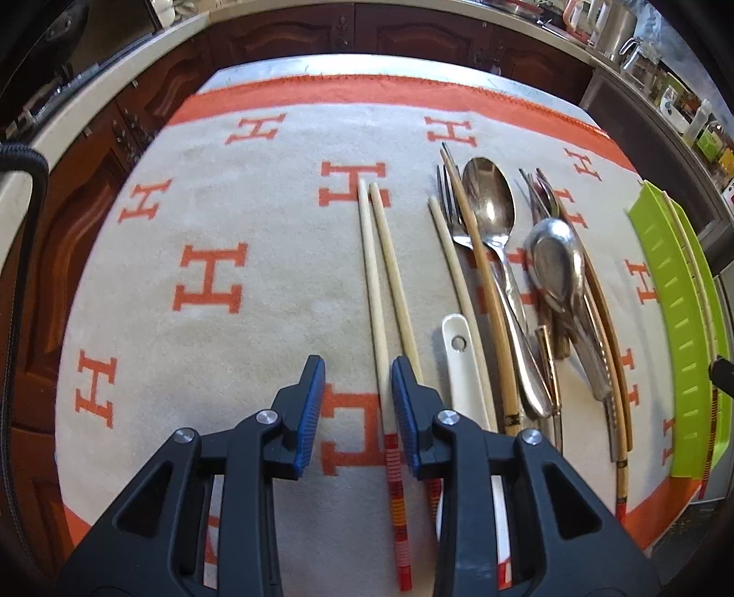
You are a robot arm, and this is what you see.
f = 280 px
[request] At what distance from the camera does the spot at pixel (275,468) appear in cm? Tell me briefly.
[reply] Around 6.6cm.
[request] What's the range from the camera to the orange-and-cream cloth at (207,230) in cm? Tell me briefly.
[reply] 16.3cm or so.
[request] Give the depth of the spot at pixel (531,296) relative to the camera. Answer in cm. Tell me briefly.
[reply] 14.9cm from the camera.
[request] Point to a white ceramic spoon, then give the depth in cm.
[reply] (459,354), 12.2cm
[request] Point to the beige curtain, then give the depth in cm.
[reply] I can't answer that: there isn't a beige curtain in the photo.
